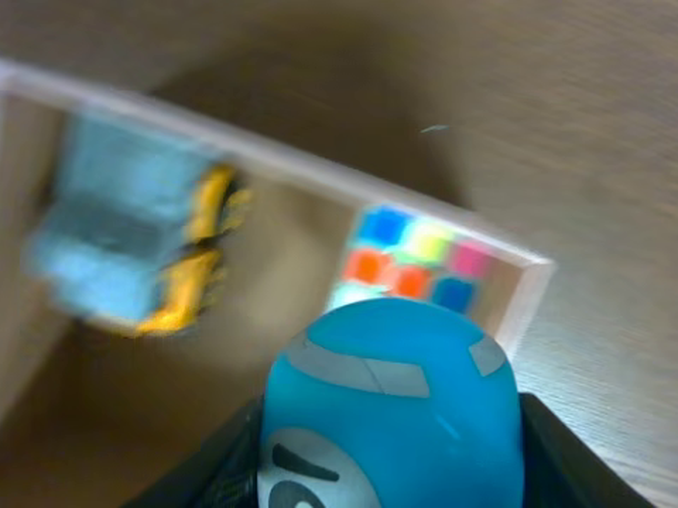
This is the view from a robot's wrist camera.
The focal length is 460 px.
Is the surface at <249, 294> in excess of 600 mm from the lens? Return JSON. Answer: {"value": false}
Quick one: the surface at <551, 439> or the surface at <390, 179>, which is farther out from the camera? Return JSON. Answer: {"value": "surface at <390, 179>"}
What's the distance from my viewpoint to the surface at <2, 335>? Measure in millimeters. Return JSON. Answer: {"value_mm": 201}
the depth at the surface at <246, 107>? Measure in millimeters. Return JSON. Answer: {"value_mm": 238}
